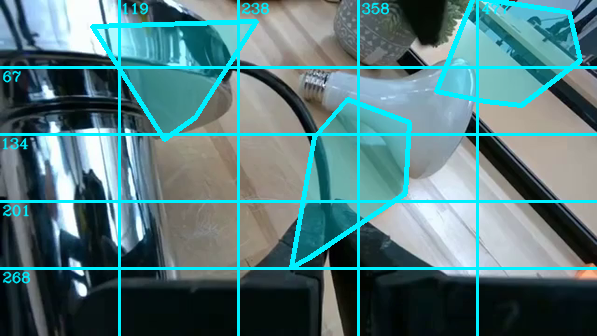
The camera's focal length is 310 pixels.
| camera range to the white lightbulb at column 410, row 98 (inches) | 8.6 |
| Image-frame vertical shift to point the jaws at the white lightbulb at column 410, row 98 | up |
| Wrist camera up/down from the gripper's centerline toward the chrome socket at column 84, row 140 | up |
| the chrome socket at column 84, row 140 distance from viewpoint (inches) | 3.0 |
